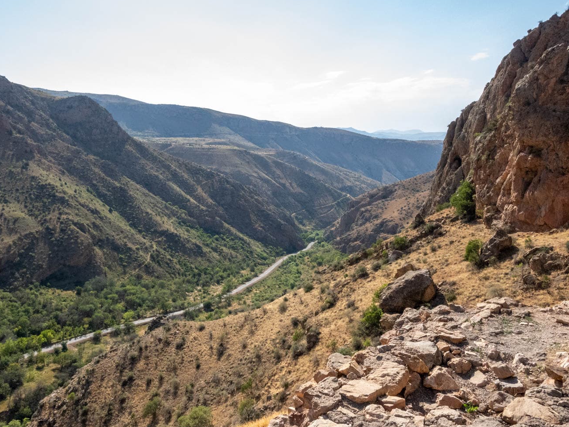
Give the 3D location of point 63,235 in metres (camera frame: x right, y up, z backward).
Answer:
(-48.30, -4.81, -68.62)

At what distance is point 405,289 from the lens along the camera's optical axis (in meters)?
17.4

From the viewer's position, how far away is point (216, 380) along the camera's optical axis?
24.7 metres

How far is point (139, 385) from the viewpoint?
26815mm

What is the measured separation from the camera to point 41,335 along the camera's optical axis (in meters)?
52.3

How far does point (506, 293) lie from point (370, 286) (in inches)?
415

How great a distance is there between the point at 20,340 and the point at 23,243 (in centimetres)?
2232

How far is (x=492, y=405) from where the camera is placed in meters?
7.68

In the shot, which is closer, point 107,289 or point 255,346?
point 255,346

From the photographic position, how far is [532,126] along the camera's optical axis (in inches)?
836

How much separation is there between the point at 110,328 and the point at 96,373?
35.9 m

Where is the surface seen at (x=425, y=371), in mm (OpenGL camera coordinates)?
(3835, -4352, -9248)

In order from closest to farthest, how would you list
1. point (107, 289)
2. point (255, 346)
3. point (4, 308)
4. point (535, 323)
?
point (535, 323) → point (255, 346) → point (4, 308) → point (107, 289)

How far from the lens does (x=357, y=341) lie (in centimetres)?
1733

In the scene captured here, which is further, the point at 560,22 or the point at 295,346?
the point at 560,22

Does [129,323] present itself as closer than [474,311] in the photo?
No

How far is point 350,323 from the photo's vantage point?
68.4 feet

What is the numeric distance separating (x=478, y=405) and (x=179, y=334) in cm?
2861

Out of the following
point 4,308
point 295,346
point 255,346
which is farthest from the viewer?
point 4,308

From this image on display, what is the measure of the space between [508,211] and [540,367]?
16629 millimetres

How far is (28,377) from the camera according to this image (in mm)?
44010

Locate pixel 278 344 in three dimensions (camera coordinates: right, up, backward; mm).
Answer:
(-530, -9827, -24606)

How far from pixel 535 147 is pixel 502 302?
42.0ft
